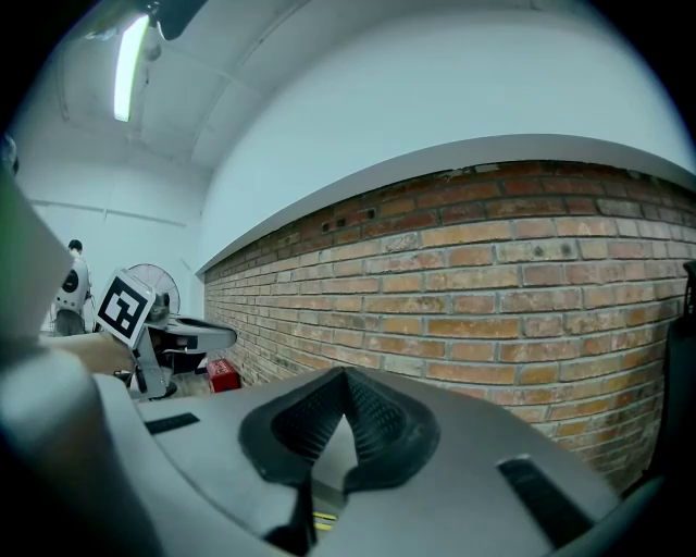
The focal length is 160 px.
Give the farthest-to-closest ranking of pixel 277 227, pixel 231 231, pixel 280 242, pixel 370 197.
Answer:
pixel 231 231 > pixel 280 242 > pixel 277 227 > pixel 370 197

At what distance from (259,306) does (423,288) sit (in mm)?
833

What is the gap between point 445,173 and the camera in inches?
14.76

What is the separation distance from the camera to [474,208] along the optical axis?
33.5 centimetres

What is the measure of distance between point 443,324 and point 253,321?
95.6 cm

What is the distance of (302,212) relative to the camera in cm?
58.6

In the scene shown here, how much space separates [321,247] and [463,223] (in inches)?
18.53

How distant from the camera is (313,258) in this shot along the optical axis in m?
0.630

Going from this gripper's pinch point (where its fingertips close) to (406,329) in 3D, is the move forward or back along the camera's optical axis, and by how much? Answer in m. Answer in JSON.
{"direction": "forward", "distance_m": 0.310}

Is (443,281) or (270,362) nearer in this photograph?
(443,281)

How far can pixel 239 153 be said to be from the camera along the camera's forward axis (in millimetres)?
1004

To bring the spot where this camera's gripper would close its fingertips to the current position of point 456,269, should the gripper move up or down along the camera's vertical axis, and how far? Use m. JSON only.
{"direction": "up", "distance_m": 0.079}

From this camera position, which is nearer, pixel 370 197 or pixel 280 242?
pixel 370 197

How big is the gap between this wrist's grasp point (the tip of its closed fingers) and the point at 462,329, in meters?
0.368

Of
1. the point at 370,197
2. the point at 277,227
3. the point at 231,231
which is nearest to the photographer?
the point at 370,197

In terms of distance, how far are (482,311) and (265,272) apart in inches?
36.26

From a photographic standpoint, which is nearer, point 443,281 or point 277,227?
point 443,281

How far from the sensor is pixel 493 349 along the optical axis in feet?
0.957

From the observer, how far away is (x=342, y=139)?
0.406 metres

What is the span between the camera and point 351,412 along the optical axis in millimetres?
91

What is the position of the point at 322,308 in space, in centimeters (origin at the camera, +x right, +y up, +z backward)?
(-9.6, -10.3, -58.4)

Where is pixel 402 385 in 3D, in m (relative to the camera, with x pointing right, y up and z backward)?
(0.030, -0.058, -0.079)

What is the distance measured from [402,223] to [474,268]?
0.736 ft

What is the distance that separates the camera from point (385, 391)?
7.3 cm

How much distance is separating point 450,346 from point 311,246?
22.69 inches

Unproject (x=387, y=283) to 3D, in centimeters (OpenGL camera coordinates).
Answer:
(10.9, -1.0, -45.7)

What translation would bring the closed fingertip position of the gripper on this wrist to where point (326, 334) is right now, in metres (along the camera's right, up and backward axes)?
(-0.071, -0.141, -0.457)
